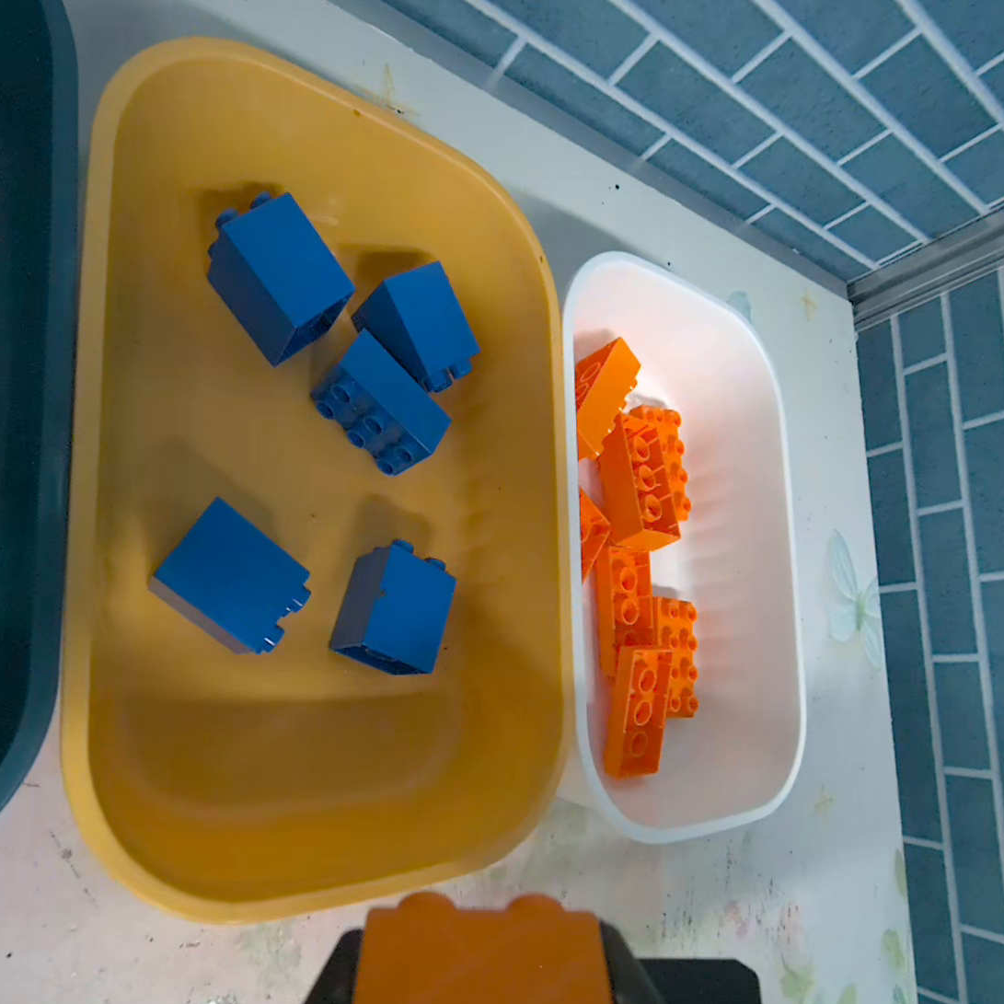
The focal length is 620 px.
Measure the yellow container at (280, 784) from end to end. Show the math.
True span ≈ 23.9 cm
Edge pixels: (308, 910), (342, 91)
Apparent span = √((342 − 308)² + (910 − 91)²) = 820 px
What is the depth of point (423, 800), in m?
0.248
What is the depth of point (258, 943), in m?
0.229
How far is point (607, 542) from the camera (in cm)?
33.1
